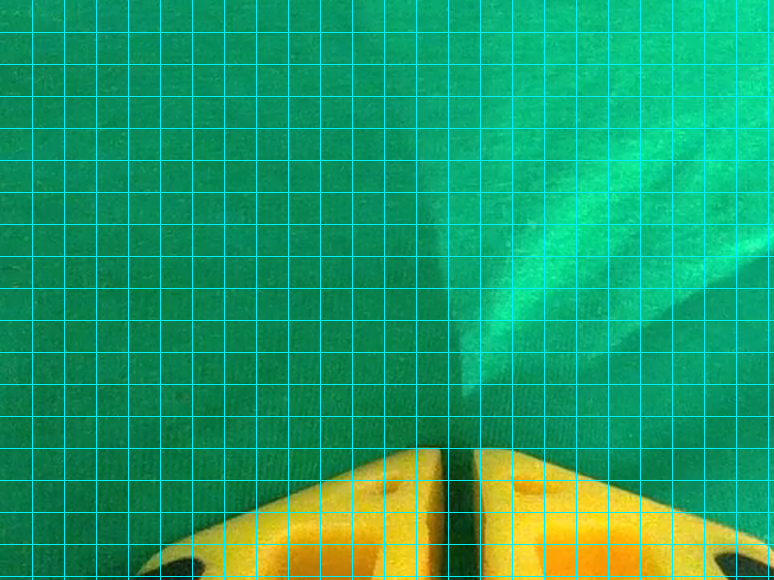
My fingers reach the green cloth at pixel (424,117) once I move 0.2 inches to the left, 1.7 inches up and 1.0 inches forward.
